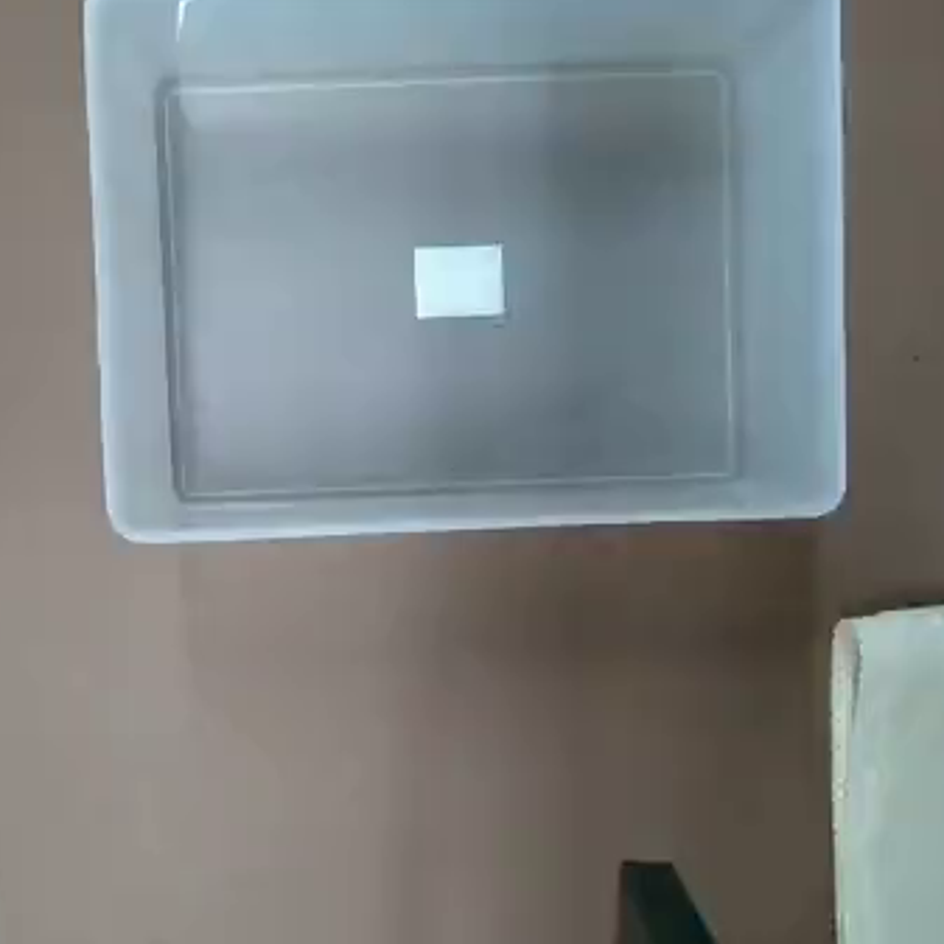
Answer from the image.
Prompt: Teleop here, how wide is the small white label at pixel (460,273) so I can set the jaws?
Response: 0.044 m

